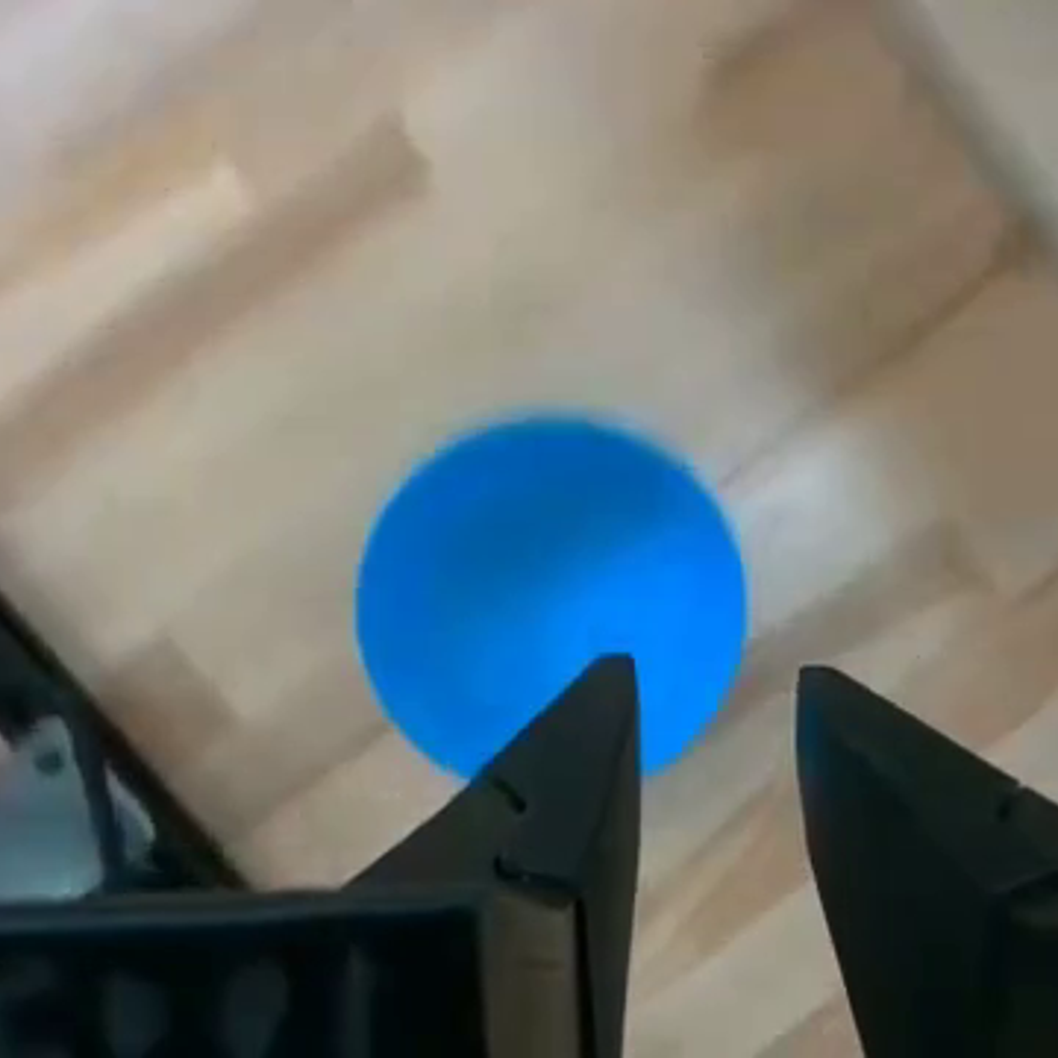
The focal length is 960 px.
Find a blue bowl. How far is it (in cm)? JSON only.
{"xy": [553, 553], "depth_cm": 32.9}
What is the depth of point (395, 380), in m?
0.33
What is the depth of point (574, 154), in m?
0.33
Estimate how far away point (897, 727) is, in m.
0.09
